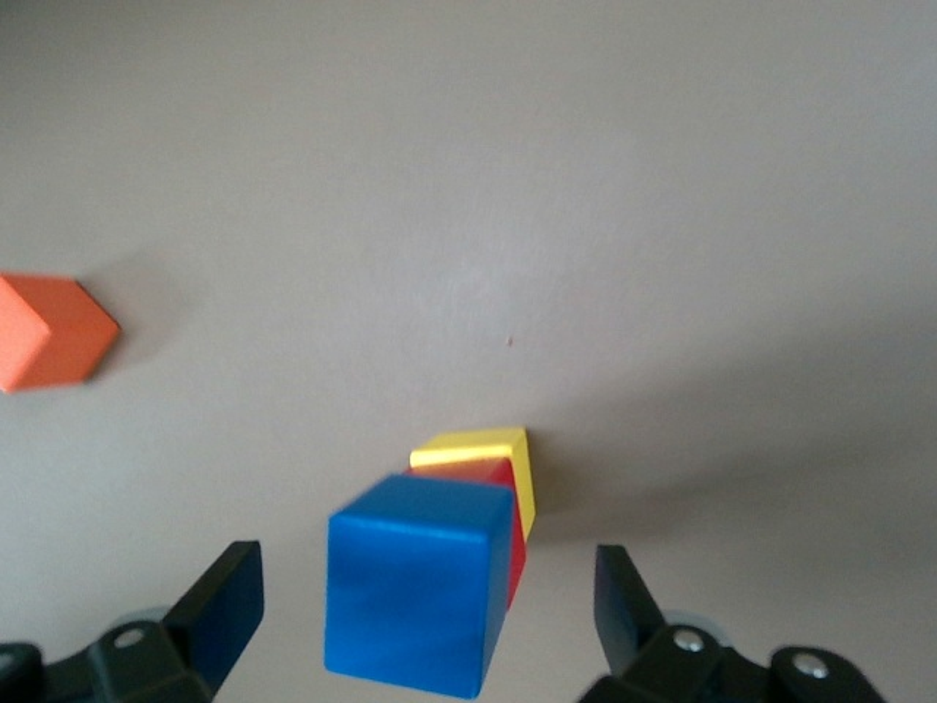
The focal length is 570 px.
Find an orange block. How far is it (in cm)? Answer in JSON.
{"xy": [51, 331], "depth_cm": 30.5}
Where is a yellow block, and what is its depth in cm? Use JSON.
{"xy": [480, 441], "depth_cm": 27.2}
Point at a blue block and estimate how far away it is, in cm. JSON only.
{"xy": [417, 601], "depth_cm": 15.6}
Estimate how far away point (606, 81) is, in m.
0.284
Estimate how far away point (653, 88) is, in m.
0.279
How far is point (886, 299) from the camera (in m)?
0.261
